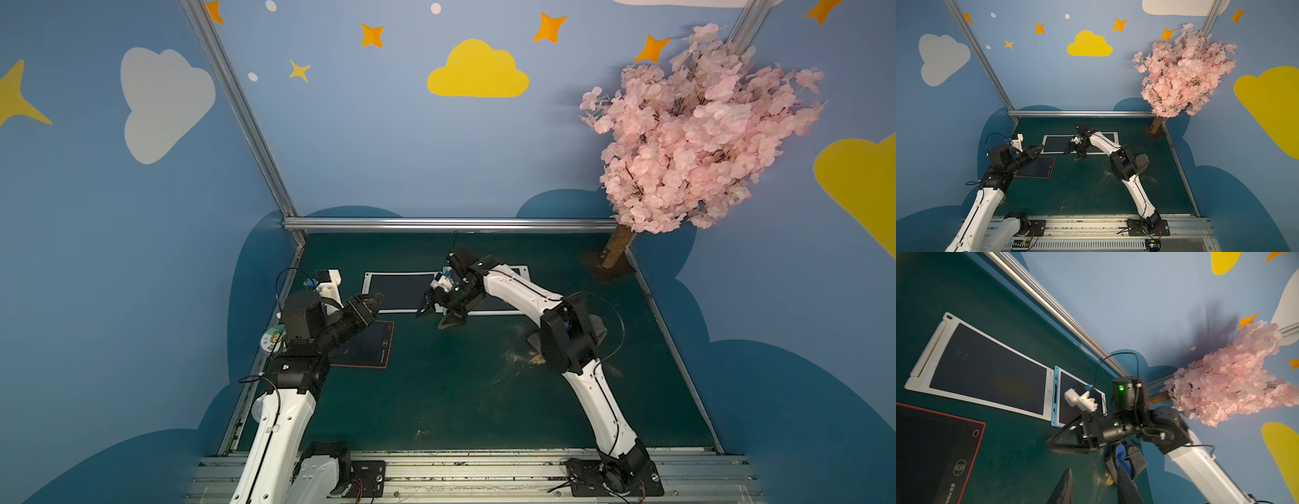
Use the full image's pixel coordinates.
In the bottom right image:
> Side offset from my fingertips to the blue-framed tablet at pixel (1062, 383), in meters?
Left by 0.104 meters.
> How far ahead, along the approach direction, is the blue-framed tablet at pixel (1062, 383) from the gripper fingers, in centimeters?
33.5 centimeters.
